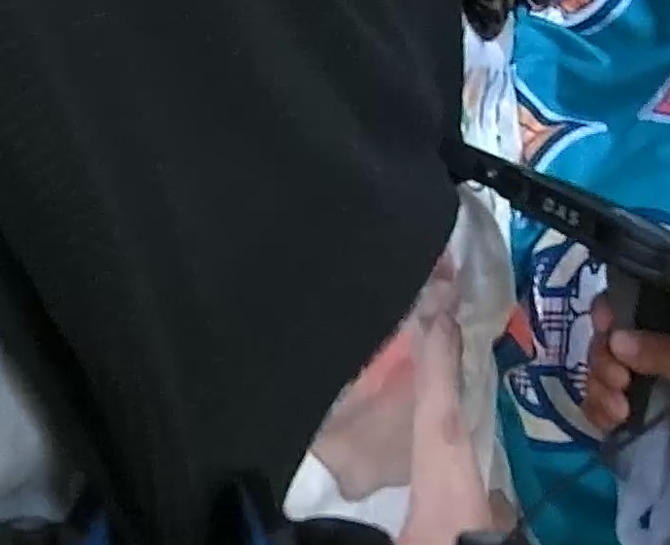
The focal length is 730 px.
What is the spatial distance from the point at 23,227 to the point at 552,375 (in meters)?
0.563

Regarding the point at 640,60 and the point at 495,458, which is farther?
the point at 640,60

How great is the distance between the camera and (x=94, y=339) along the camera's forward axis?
0.115 metres

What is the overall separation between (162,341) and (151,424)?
0.016 metres

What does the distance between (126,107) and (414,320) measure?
0.851ft

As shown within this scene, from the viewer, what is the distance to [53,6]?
107mm

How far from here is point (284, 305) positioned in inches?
7.46

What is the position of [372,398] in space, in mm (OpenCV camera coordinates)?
(17, 53, 303)

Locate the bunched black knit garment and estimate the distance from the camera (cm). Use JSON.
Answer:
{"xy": [105, 74], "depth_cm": 12.0}

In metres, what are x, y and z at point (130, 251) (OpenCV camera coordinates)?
(-0.035, -0.004, 0.121)

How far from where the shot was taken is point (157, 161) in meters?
0.135

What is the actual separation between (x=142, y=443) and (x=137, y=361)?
0.051 ft

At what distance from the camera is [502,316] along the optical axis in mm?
517

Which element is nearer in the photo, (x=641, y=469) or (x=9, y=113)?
(x=9, y=113)

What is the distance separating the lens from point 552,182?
0.373 meters

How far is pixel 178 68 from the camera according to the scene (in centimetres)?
14.3

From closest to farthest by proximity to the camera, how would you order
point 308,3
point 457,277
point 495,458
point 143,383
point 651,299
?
point 143,383, point 308,3, point 651,299, point 457,277, point 495,458

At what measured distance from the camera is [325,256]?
20.9 cm
